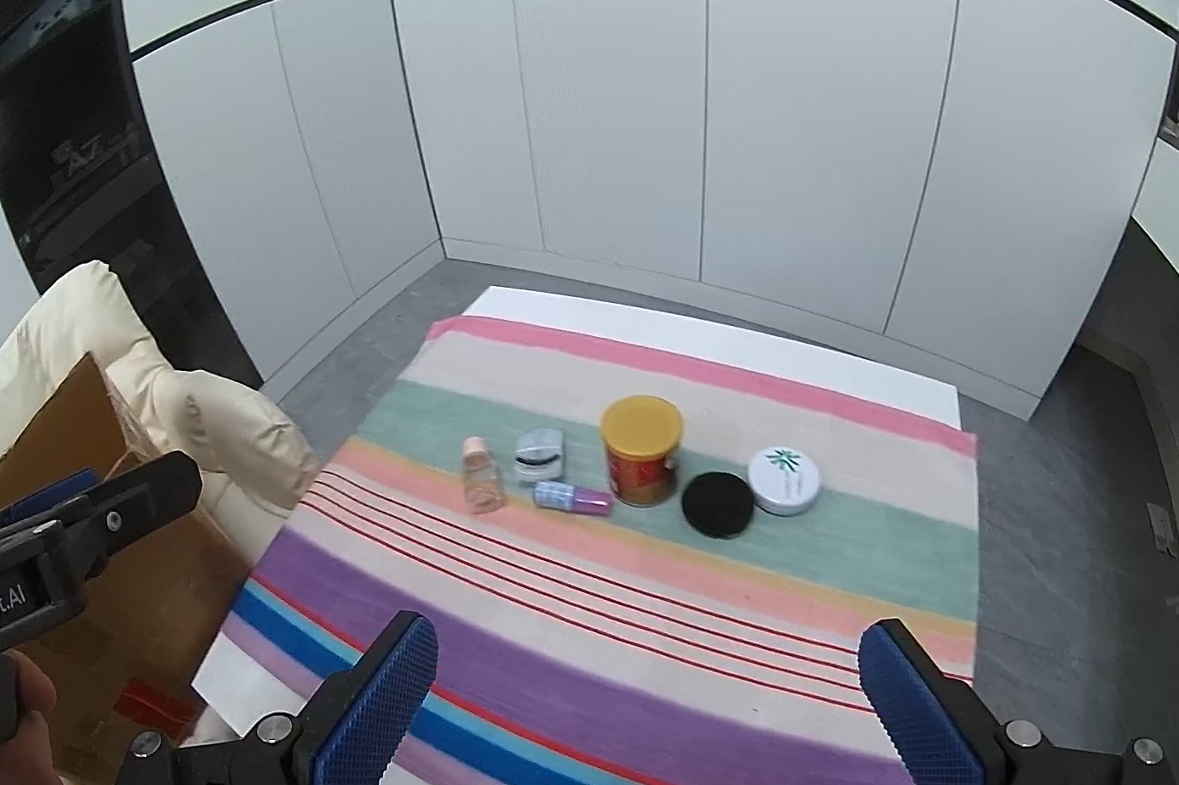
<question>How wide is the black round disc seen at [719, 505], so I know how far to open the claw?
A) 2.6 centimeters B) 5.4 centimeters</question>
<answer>B) 5.4 centimeters</answer>
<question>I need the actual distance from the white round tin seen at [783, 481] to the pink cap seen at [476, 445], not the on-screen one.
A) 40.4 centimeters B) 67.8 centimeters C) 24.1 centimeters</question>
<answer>C) 24.1 centimeters</answer>
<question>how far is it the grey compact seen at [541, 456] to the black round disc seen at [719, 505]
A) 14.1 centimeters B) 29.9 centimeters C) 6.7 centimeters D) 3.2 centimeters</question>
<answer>A) 14.1 centimeters</answer>
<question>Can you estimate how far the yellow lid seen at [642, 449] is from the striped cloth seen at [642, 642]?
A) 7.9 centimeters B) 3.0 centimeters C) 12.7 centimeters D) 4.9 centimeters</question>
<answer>C) 12.7 centimeters</answer>
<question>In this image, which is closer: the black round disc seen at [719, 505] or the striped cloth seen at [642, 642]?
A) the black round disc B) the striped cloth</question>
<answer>B) the striped cloth</answer>
